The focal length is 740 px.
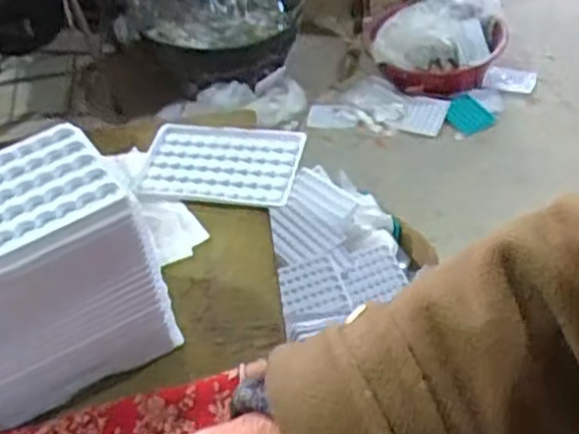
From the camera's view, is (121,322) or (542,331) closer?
(542,331)

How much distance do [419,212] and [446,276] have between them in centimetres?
142.9

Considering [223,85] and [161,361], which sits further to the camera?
[223,85]

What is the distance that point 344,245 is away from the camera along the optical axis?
1.06 meters

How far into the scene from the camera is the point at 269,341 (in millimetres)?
487

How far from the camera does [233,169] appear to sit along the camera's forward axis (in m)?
0.61

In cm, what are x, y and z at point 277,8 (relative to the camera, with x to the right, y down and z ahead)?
(-2.8, -53.0, 192.4)

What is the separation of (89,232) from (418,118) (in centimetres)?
153.3

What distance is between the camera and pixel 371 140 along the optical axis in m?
1.84

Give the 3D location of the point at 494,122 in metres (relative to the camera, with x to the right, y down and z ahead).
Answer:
(0.515, -0.237, 1.835)

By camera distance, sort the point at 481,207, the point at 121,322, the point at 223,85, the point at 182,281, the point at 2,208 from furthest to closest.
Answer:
1. the point at 223,85
2. the point at 481,207
3. the point at 182,281
4. the point at 121,322
5. the point at 2,208

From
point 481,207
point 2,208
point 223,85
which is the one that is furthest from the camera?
point 223,85

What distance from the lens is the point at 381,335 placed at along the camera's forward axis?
304 mm

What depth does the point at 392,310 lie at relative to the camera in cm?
31.7

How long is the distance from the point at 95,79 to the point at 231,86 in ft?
1.08

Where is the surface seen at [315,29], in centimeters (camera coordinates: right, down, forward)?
(7.9, -55.6, 224.0)

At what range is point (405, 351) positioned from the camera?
0.30m

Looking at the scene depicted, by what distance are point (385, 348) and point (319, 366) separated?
0.093 feet

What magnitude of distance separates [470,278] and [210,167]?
0.34 m

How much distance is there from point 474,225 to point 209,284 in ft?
4.06

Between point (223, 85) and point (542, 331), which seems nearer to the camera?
point (542, 331)

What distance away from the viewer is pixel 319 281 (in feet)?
3.30

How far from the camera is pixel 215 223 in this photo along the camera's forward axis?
22.48 inches
